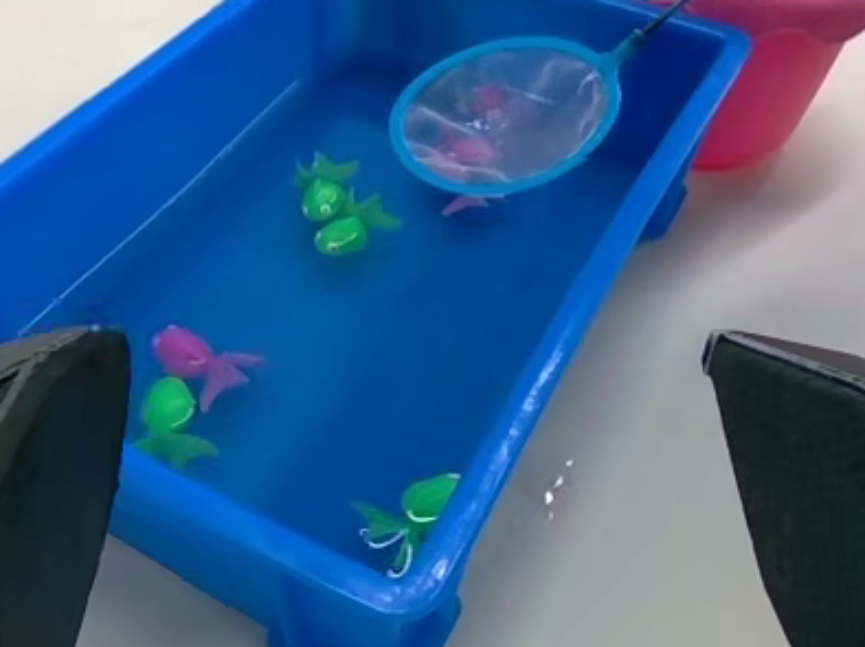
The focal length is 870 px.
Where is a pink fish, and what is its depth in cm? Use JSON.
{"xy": [185, 358], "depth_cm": 31.2}
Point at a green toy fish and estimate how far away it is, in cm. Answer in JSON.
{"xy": [328, 196], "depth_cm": 36.3}
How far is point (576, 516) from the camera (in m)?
0.30
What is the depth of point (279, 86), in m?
0.39
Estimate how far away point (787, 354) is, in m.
0.09
